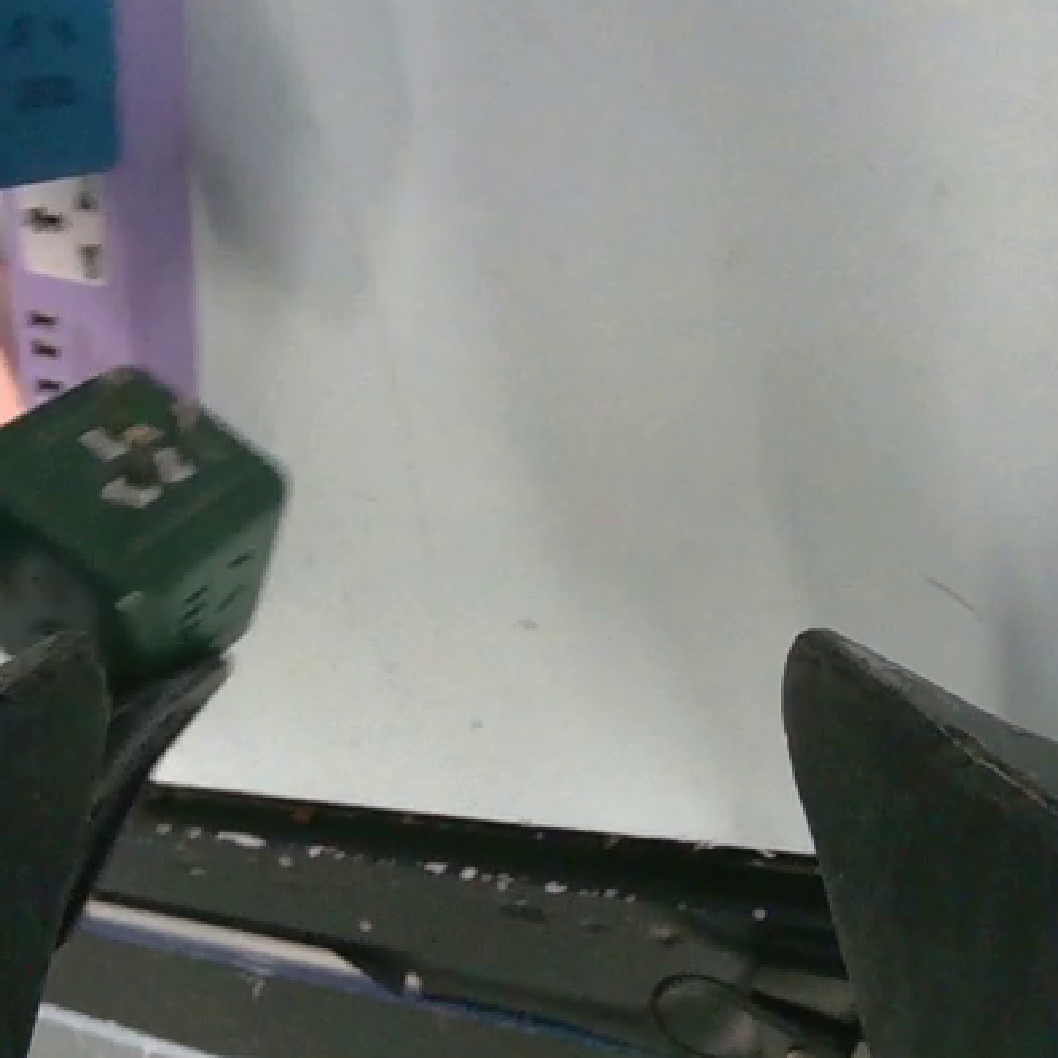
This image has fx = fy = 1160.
From what you can see, is the dark green plug cube at pixel (130, 500) narrow enough to fit between fingers opened to 10 cm? Answer yes or no.
Yes.
To head to the dark green plug cube at pixel (130, 500), should the purple power strip move down or up in the image?
down
Determine whether the purple power strip must move left or right to become horizontally centred in the image.
right
answer left or right: which way must the dark green plug cube at pixel (130, 500) move to be horizontally centred in the image?
right
